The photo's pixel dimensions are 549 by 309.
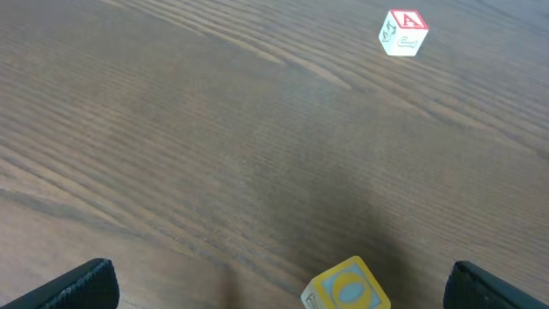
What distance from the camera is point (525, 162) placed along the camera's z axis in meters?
0.281

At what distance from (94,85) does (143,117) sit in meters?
0.050

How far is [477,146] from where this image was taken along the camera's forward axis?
11.18 inches

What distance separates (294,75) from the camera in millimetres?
303

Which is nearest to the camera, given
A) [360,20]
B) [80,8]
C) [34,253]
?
[34,253]

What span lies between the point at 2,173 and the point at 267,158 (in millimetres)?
164

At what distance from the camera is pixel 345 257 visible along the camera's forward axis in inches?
8.49

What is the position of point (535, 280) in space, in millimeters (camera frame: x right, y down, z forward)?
(164, 79, 222)

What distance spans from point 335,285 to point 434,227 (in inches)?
3.92

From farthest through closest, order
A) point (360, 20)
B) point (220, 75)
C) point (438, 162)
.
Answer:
point (360, 20) → point (220, 75) → point (438, 162)

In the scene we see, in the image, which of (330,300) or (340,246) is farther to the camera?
(340,246)

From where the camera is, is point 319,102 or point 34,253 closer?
point 34,253

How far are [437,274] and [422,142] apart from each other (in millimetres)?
104

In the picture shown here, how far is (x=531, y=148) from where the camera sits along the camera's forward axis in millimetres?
290

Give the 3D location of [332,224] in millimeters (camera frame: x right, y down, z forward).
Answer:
(37, 44, 227)

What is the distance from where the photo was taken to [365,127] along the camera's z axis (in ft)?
0.917

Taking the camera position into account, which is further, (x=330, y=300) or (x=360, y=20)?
(x=360, y=20)

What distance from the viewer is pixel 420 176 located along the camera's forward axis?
25.9cm

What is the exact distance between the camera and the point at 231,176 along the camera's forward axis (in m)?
0.238

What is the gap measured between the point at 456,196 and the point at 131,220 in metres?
0.217

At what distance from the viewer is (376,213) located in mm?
236

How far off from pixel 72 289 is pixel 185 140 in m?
0.179

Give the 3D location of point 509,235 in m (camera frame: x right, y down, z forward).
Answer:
(0.159, 0.055, 0.239)
